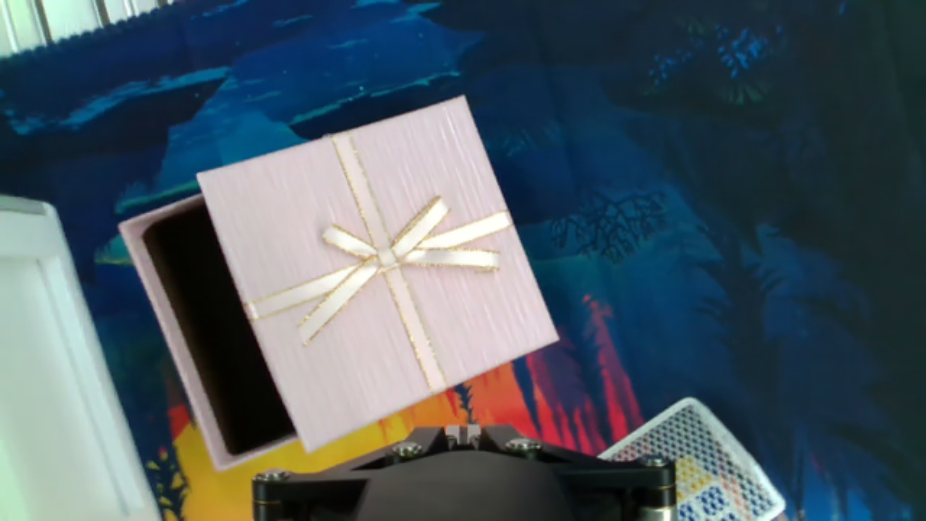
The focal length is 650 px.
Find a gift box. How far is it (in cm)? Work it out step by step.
Pixel: (387, 298)
Edges: (171, 345), (506, 214)
Apparent size = sqrt((506 - 171)^2 + (345 - 214)^2) = 360 px
Physical size: about 19.9 cm
Distance = focal length * physical size / apparent size = 650 * 19.9 / 360 = 35.9 cm
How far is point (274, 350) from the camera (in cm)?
33.1
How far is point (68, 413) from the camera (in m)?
0.40
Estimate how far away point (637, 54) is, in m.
0.42
